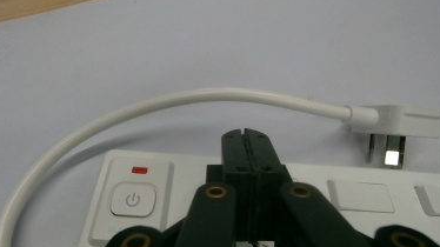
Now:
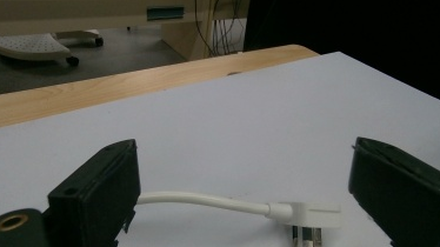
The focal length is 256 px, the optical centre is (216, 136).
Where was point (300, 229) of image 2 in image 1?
[382, 138]
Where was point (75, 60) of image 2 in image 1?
out of view
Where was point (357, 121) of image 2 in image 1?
out of view
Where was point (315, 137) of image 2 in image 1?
[392, 32]
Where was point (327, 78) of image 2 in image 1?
out of view
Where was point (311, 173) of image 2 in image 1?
[386, 75]
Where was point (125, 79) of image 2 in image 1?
out of view
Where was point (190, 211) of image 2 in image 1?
[244, 116]
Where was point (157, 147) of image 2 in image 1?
[198, 43]
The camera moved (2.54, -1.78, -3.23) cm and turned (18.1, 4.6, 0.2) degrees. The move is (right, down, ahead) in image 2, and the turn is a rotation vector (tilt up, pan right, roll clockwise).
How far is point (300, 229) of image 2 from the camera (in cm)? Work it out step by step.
Same point in image 1: (382, 138)
Lens distortion: small
Corrected for the turn = (382, 138) rotated by (-18.1, -4.6, -0.2) degrees = (362, 219)
Parallax in x = 362 - 300 = 62 px
Pixels from centre = 362 - 216 = 146 px
Depth = (focal length * move right - pixels from centre * move ahead) / parallax = (256 * 2.54 - 146 * (-3.23)) / 62 = (650.24 - (-471.58)) / 62 = 1121.82 / 62 = 18.1 cm
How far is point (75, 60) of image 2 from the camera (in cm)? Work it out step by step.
Same point in image 1: out of view, so can't triangulate
Estimated depth ~ 156.0 cm
